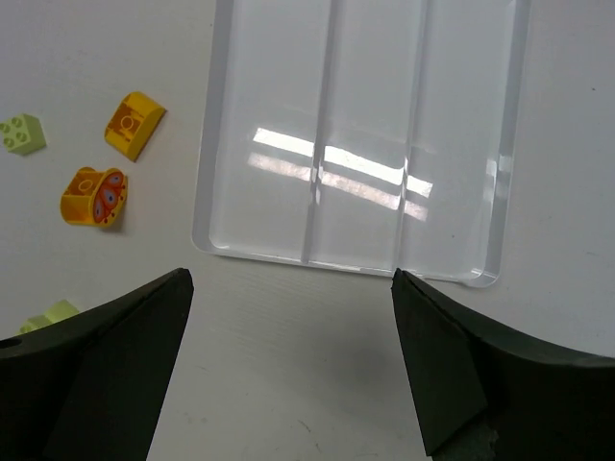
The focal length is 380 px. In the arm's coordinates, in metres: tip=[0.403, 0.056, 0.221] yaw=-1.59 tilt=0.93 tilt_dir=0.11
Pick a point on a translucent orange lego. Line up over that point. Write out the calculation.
Translucent orange lego: at (137, 115)
Going straight down, the gripper lands at: (337, 261)
Offset right in the picture ≈ -0.196 m
Offset up in the picture ≈ 0.140 m
Picture right, in the arm's axes = (cos(yaw), sin(yaw)) = (cos(-1.59), sin(-1.59)) = (-0.019, -1.000)
Picture up, in the arm's axes = (-sin(yaw), cos(yaw)) = (1.000, -0.019)
Move = offset right · picture right + offset up · picture up = -0.196 · (-0.019, -1.000) + 0.140 · (1.000, -0.019) = (0.144, 0.193) m
Target = tip + move = (0.403, 0.056) + (0.144, 0.193) = (0.547, 0.249) m
Length of the move = √(0.144² + 0.193²) = 0.241 m
Lined up before the move (within 0.02 m)? 0.241 ≥ 0.02, so no
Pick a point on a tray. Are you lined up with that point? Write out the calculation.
Tray: at (359, 127)
Going straight down, the gripper lands at: (337, 261)
Offset right in the picture ≈ 0.021 m
Offset up in the picture ≈ 0.124 m
Picture right, in the arm's axes = (cos(yaw), sin(yaw)) = (cos(-1.59), sin(-1.59)) = (-0.019, -1.000)
Picture up, in the arm's axes = (-sin(yaw), cos(yaw)) = (1.000, -0.019)
Move = offset right · picture right + offset up · picture up = 0.021 · (-0.019, -1.000) + 0.124 · (1.000, -0.019) = (0.124, -0.023) m
Target = tip + move = (0.403, 0.056) + (0.124, -0.023) = (0.527, 0.033) m
Length of the move = √(0.124² + (-0.023)²) = 0.126 m
Lined up (within 0.02 m)? 0.126 ≥ 0.02, so no
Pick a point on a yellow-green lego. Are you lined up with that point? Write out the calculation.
Yellow-green lego: at (22, 132)
Going straight down, the gripper lands at: (337, 261)
Offset right in the picture ≈ -0.324 m
Offset up in the picture ≈ 0.129 m
Picture right, in the arm's axes = (cos(yaw), sin(yaw)) = (cos(-1.59), sin(-1.59)) = (-0.019, -1.000)
Picture up, in the arm's axes = (-sin(yaw), cos(yaw)) = (1.000, -0.019)
Move = offset right · picture right + offset up · picture up = -0.324 · (-0.019, -1.000) + 0.129 · (1.000, -0.019) = (0.135, 0.322) m
Target = tip + move = (0.403, 0.056) + (0.135, 0.322) = (0.538, 0.378) m
Length of the move = √(0.135² + 0.322²) = 0.349 m
Lined up (within 0.02 m)? 0.349 ≥ 0.02, so no
